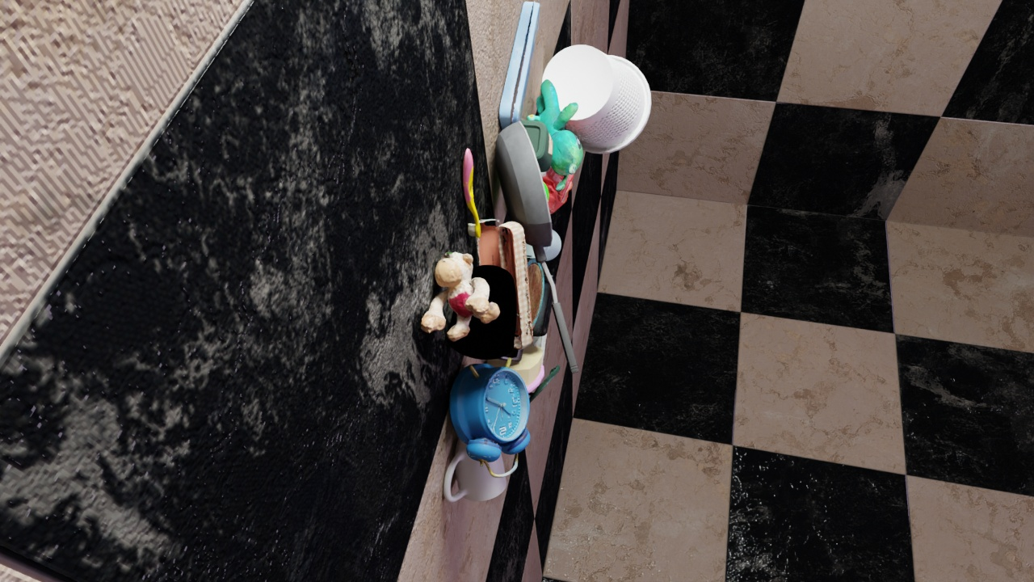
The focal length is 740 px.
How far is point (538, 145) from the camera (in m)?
1.141
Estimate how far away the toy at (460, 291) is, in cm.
84.2
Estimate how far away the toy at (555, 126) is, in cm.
124.2
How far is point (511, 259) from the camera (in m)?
0.999
